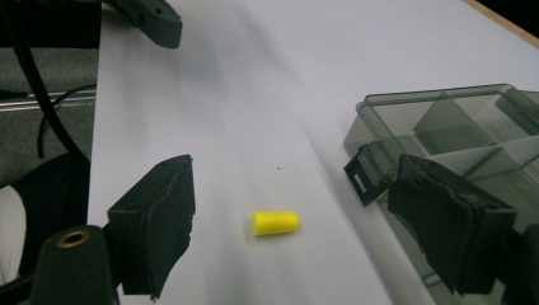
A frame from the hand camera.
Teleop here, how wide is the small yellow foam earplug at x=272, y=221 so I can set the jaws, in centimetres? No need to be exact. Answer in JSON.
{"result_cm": 1}
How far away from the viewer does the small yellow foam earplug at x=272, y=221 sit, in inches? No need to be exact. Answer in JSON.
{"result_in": 6}
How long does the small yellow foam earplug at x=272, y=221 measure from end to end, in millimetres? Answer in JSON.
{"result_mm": 24}
